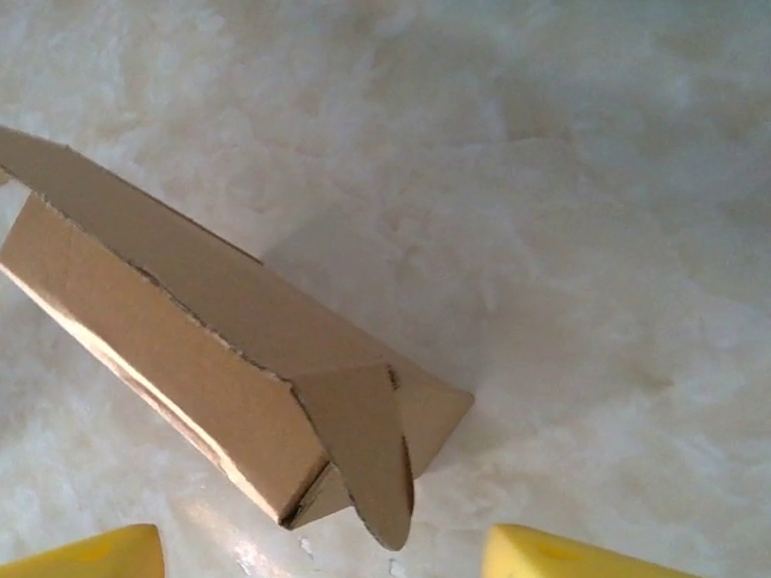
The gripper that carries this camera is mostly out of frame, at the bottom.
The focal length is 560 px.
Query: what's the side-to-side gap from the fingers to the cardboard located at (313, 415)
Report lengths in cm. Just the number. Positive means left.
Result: 0.2
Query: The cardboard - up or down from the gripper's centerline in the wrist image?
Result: up
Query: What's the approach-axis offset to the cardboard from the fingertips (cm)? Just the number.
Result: 1.6
